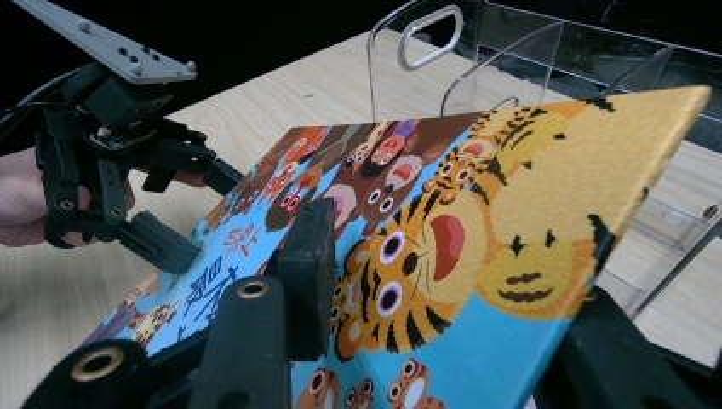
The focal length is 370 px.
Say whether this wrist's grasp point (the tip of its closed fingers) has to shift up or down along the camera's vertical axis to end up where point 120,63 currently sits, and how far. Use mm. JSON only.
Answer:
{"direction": "up", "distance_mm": 87}

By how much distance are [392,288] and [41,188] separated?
0.24 m

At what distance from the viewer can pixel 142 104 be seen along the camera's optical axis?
8.67 inches

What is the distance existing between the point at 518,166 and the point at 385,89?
260 mm

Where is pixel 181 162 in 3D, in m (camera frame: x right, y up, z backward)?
(-0.138, 0.032, -0.284)

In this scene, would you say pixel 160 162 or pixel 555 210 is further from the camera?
pixel 160 162

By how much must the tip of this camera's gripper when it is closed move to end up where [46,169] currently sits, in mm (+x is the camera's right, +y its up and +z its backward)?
(-184, 26, -93)

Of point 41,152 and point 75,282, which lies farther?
point 75,282

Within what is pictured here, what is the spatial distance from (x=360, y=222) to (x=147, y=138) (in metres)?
0.20

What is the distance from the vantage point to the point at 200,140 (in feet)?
1.01

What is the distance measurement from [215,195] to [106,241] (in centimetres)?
18.8

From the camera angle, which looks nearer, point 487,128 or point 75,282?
point 487,128

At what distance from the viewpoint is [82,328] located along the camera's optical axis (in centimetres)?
29.5

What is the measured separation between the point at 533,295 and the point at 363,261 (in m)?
0.05

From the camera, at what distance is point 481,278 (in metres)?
0.07

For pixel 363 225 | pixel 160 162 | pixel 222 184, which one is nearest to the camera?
pixel 363 225

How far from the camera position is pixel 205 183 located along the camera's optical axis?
309 mm

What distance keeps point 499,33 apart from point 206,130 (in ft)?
1.19

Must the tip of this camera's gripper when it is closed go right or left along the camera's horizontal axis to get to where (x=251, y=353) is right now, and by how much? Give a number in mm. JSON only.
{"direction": "left", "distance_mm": 25}

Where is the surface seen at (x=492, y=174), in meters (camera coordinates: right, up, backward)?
(0.030, 0.007, -0.085)

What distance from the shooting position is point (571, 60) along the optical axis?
305mm

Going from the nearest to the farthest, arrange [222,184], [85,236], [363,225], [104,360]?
[104,360], [363,225], [85,236], [222,184]

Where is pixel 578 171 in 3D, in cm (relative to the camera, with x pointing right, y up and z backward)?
(4.0, 0.6, -6.8)

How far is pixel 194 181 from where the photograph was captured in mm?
309

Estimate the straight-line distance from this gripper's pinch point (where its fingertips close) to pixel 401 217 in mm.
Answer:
13

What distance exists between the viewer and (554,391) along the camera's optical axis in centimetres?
6.1

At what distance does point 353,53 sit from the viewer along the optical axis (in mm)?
587
